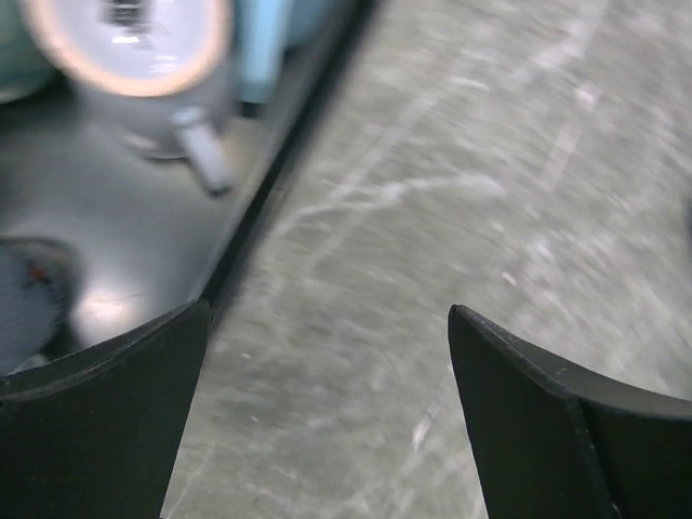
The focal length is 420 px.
distance from camera to the surface at 98,268 - 0.243 m
3D dist the surface at 236,489 to the surface at 422,330 - 0.169 m
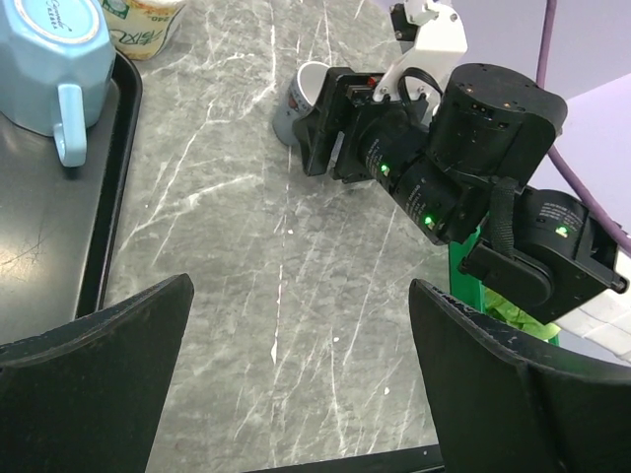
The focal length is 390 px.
distance from camera to the surface at 215,383 - 0.376 m
3D dist the surface at 241,113 to the surface at 117,378 - 0.407 m
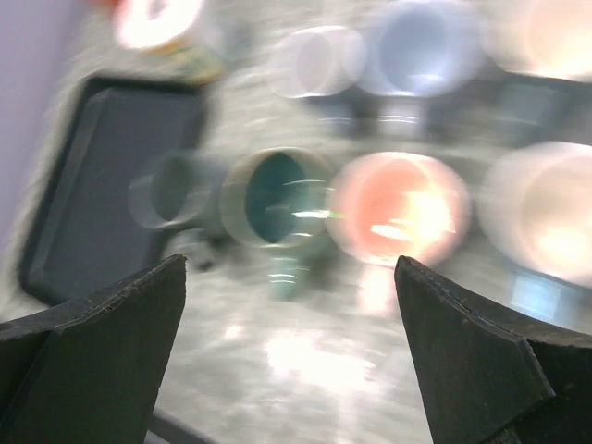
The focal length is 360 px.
distance from camera to the surface at 531,343 - 0.063 m
3D dist the surface at 518,252 to the surface at 511,228 - 0.015 m
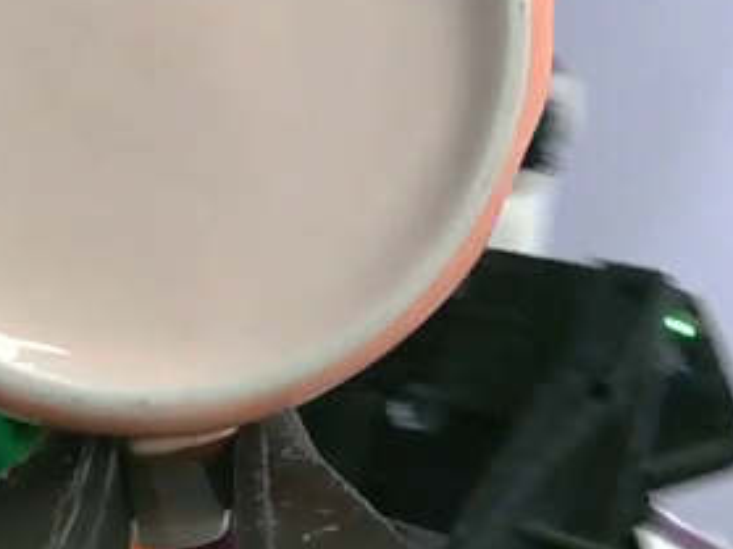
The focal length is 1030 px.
distance from camera to the surface at 208,48 - 0.098 m
3D dist the surface at 616,321 to the surface at 358,274 - 0.200 m
